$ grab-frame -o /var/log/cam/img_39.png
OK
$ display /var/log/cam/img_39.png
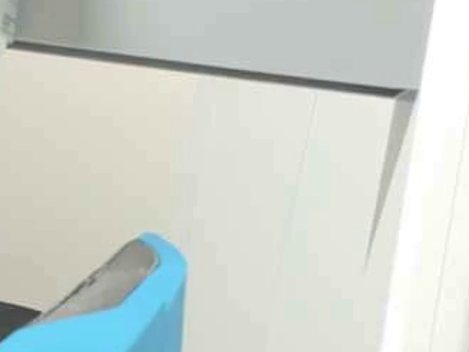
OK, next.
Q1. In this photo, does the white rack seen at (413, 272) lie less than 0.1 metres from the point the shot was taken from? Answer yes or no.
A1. No

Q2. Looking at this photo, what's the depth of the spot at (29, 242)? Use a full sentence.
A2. The spot at (29, 242) lies at roughly 1.085 metres from the camera.

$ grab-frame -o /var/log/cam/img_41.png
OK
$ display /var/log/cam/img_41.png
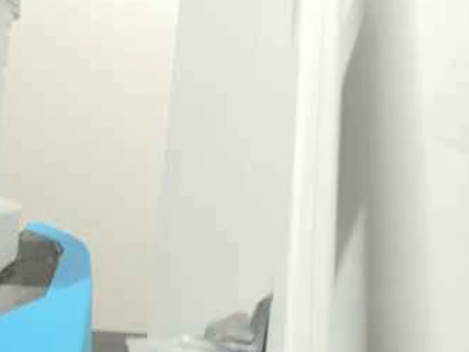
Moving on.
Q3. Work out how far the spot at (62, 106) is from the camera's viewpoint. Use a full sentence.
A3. By my estimate, the spot at (62, 106) is 1.139 metres from the camera.

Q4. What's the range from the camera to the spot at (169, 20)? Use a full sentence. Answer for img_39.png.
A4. The range from the camera to the spot at (169, 20) is 0.169 metres.

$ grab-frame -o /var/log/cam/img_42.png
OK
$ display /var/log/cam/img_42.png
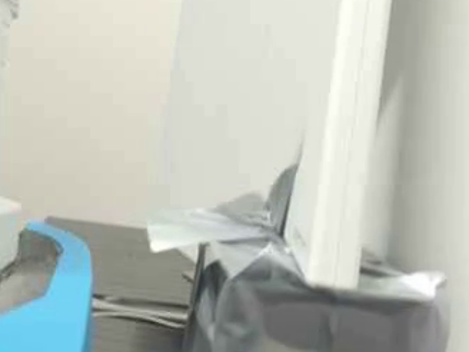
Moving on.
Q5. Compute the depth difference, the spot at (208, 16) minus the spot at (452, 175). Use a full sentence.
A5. From the viewpoint, the spot at (208, 16) is farther than the spot at (452, 175) by approximately 0.223 metres.

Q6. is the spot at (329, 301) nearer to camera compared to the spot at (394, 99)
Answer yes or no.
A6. Yes

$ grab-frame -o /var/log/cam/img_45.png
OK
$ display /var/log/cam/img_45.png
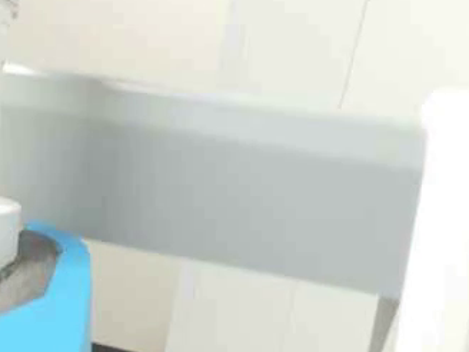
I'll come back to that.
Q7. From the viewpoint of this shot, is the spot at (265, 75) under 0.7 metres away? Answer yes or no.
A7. Yes

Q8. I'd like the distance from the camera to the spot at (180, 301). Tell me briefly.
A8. The depth of the spot at (180, 301) is 0.482 metres.

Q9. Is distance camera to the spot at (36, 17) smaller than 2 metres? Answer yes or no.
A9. Yes

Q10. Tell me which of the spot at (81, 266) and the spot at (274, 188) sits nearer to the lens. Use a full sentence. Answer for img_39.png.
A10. Between the spot at (81, 266) and the spot at (274, 188), the lens is nearest to the spot at (274, 188).

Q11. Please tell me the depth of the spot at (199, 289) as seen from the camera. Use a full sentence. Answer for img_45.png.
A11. The photo places the spot at (199, 289) at a depth of 0.454 metres.

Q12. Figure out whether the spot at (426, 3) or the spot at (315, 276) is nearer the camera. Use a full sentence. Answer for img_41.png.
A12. Comparing the spot at (315, 276) with the spot at (426, 3), the nearer to the camera is the spot at (315, 276).

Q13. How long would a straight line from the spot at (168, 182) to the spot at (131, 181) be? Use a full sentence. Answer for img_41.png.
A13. In the real scene, the spot at (168, 182) and the spot at (131, 181) are separated by 0.548 metres, point to point.

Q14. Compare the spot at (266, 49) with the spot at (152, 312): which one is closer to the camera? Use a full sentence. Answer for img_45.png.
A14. From the camera's viewpoint, the closer of the spot at (266, 49) and the spot at (152, 312) is the spot at (266, 49).

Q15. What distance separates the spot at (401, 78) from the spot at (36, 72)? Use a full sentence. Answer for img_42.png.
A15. distance from the spot at (401, 78) to the spot at (36, 72) is roughly 0.909 metres

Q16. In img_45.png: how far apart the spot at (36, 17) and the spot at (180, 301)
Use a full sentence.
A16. The distance separating the spot at (36, 17) and the spot at (180, 301) is roughly 0.707 metres.

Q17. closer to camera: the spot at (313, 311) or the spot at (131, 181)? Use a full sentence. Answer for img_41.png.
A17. Of the spot at (313, 311) and the spot at (131, 181), the one in front from the camera's view is the spot at (313, 311).

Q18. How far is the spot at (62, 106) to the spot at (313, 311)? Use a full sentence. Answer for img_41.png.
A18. Measured point to point, the spot at (62, 106) and the spot at (313, 311) are 0.942 metres apart.

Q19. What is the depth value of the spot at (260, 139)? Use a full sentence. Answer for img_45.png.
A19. The camera is separated from the spot at (260, 139) by 0.189 metres.

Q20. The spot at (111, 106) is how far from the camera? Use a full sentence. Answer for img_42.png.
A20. The distance between the lens and the spot at (111, 106) is 1.121 metres.

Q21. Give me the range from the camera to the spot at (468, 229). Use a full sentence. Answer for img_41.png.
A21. Along the camera's viewing axis, the spot at (468, 229) is 0.307 metres out.

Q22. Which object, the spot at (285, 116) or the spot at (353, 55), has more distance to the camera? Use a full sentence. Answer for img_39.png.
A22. Of the spot at (285, 116) and the spot at (353, 55), the one sitting further away is the spot at (285, 116).

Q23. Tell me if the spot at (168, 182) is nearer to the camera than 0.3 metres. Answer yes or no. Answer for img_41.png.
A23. No

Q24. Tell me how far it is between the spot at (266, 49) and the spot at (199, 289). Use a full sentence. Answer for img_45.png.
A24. The spot at (199, 289) lies at a distance from the spot at (266, 49) of about 0.180 metres.

